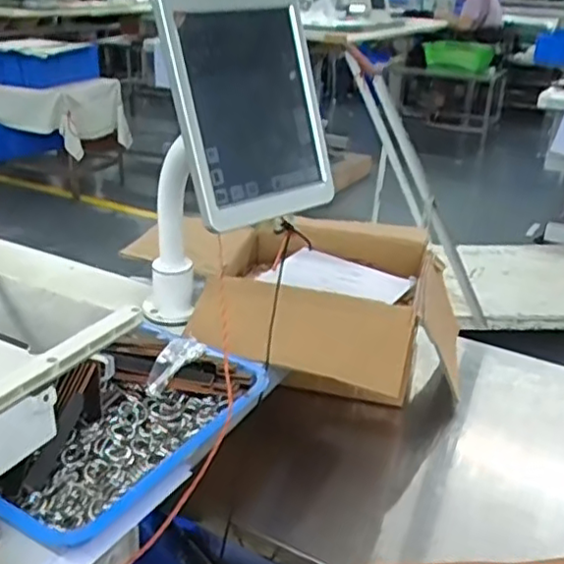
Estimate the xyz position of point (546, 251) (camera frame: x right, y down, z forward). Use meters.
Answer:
(0.980, -0.115, 2.419)

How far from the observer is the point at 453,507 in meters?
0.708

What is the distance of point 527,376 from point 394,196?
1.660m

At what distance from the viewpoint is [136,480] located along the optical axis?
54.9 centimetres

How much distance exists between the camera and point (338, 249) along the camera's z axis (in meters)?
1.021

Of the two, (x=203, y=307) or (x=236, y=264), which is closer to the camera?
(x=203, y=307)

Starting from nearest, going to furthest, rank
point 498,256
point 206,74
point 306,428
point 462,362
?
point 206,74 < point 306,428 < point 462,362 < point 498,256

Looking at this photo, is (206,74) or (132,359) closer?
(206,74)

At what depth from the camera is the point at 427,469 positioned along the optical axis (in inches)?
29.44

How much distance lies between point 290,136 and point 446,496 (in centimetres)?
42.5

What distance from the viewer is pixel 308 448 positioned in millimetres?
834

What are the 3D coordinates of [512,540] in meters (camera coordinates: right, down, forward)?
(0.240, 0.270, 0.682)

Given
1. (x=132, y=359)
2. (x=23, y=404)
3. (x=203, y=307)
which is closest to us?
(x=23, y=404)

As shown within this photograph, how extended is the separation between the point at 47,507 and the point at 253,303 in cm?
35.3

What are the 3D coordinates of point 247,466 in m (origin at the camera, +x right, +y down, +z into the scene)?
(-0.046, 0.244, 0.863)

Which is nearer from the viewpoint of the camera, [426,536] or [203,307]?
[426,536]

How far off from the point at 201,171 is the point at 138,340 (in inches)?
9.69

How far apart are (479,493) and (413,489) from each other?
0.076 metres

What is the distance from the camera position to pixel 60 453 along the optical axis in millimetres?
564

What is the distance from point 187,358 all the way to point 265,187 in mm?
186

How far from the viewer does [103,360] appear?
635 millimetres

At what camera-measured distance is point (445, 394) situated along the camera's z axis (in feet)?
2.841

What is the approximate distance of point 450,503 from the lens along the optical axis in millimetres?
712
